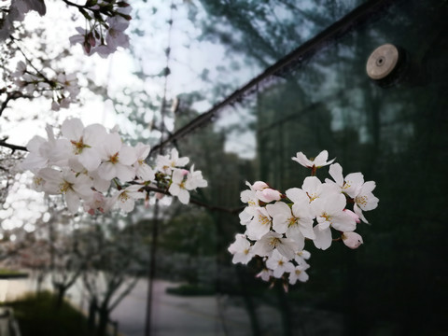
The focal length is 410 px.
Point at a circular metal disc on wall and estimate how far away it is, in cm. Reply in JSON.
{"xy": [382, 62], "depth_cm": 57.3}
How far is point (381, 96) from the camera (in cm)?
61.9
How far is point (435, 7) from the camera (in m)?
0.55
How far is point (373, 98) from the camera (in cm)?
63.0
